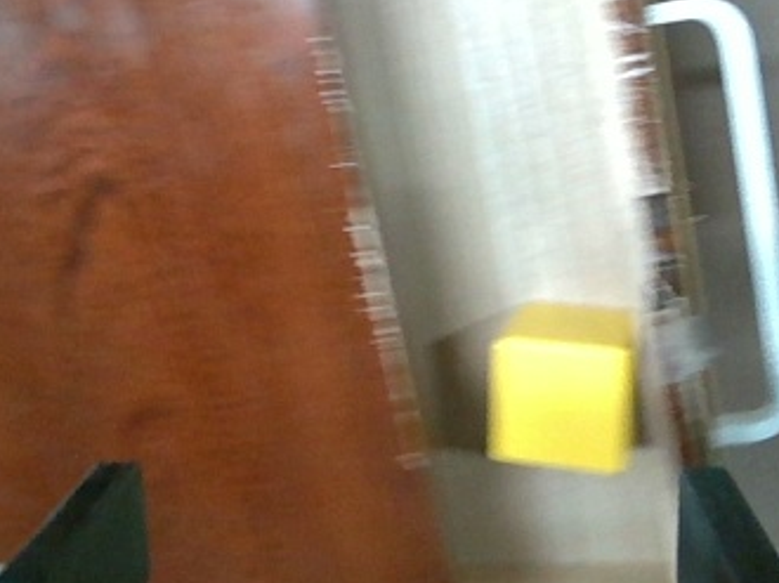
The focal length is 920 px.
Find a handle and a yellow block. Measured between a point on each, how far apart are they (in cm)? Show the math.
Handle: pixel (740, 428), depth ≈ 35.7 cm
Yellow block: pixel (563, 362), depth ≈ 33.2 cm
Gap across the image ≈ 8.0 cm
Depth gap = 35.7 - 33.2 = 2.5 cm
Distance = sqrt(gap across the image^2 + depth gap^2) = sqrt(8.0^2 + 2.5^2) = 8.4 cm
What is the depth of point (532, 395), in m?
0.34
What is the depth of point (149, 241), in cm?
33.7
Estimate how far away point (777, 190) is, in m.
0.46
